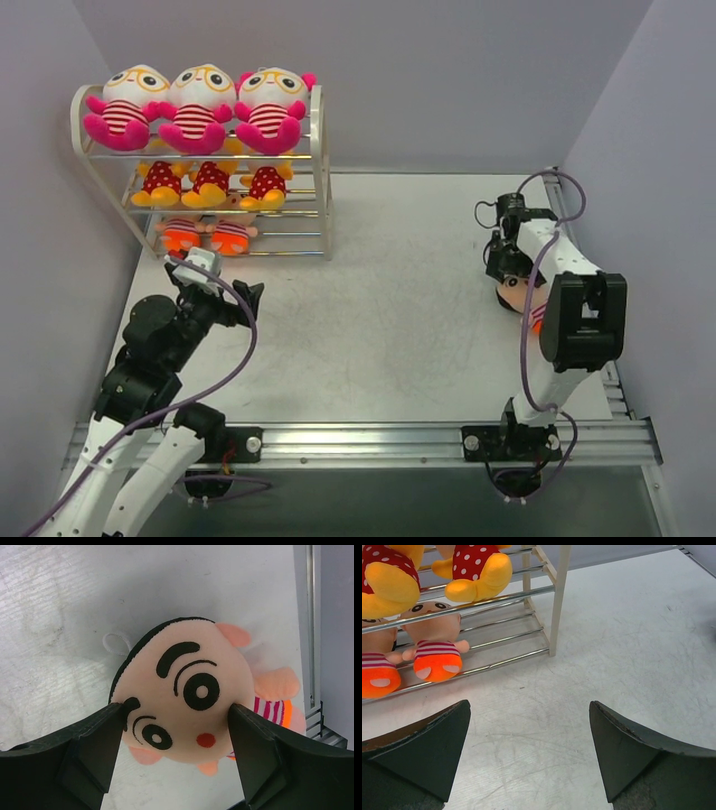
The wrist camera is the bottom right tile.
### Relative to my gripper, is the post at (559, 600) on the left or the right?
Right.

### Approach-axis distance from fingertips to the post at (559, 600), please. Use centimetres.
25.9 centimetres.

